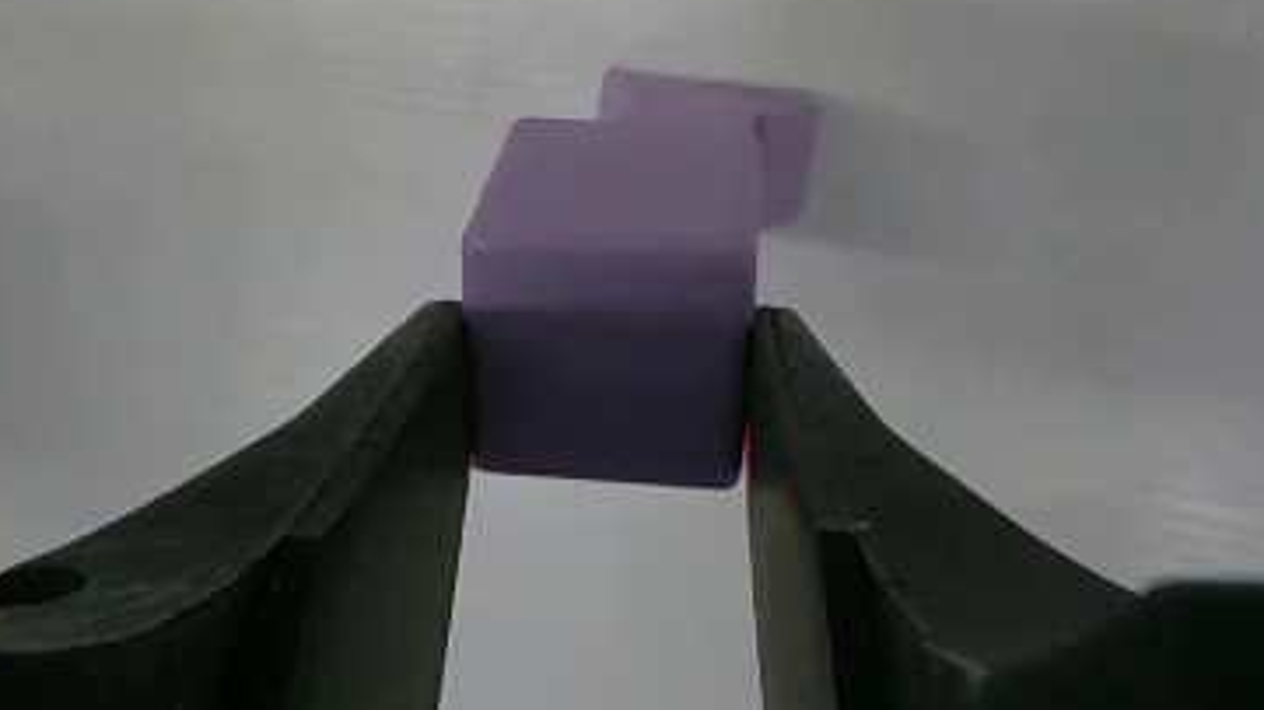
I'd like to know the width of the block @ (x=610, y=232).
From the image, the width of the block @ (x=610, y=232) is estimated at 0.028 metres.
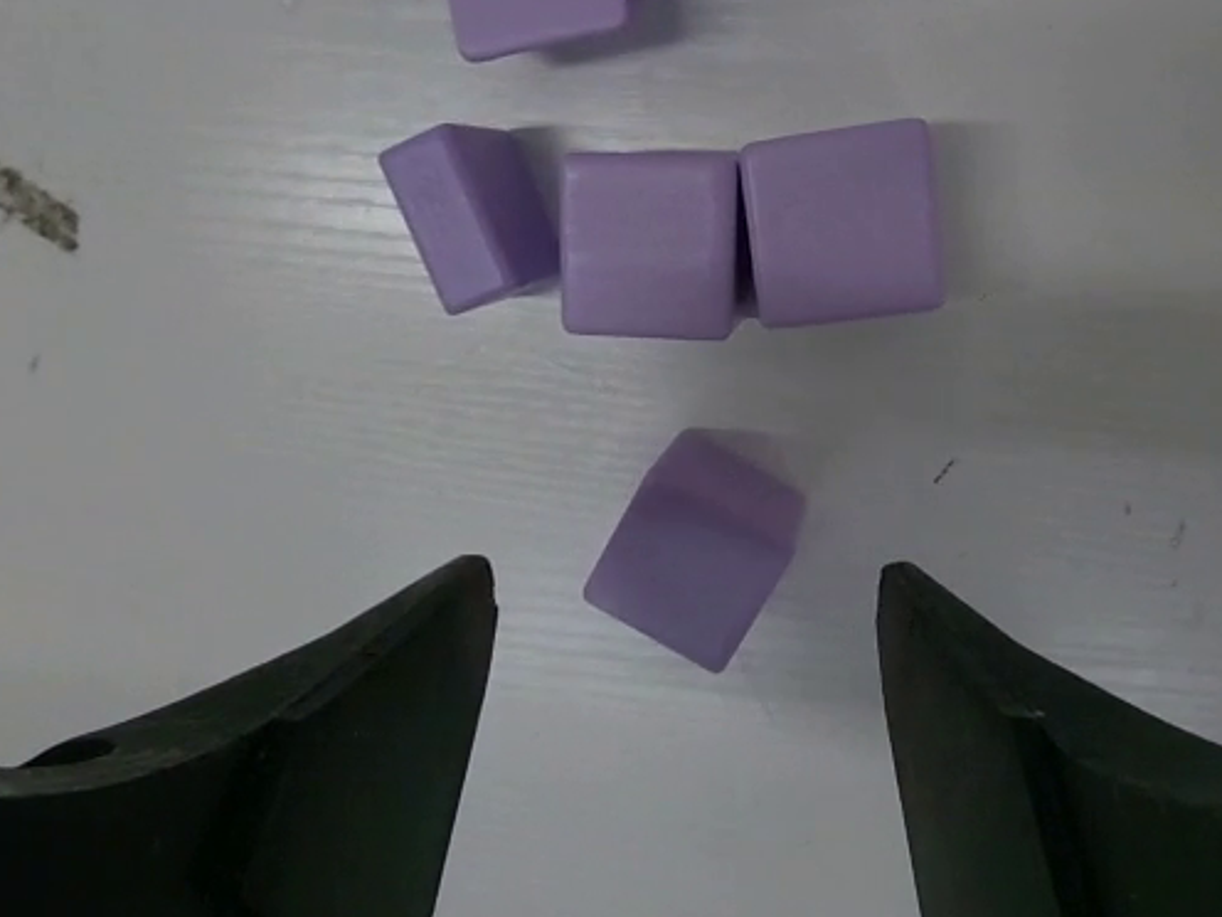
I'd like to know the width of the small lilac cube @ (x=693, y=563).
From the image, the width of the small lilac cube @ (x=693, y=563) is estimated at 0.029 metres.
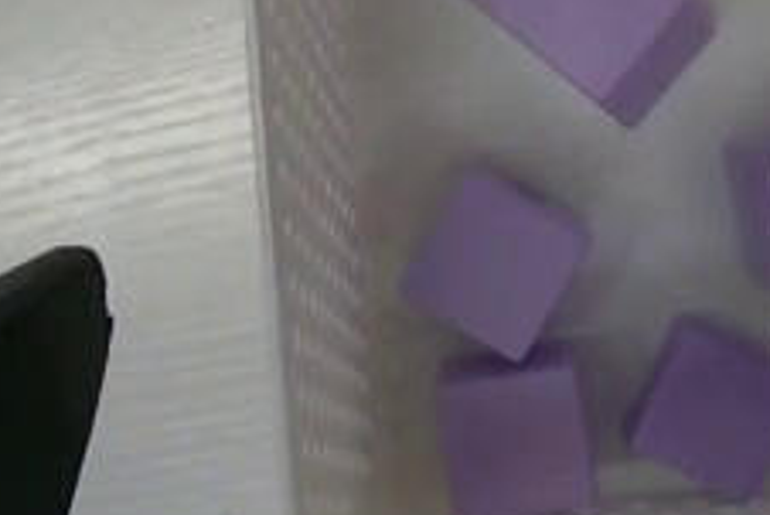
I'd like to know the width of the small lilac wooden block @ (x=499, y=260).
From the image, the width of the small lilac wooden block @ (x=499, y=260) is estimated at 0.029 metres.
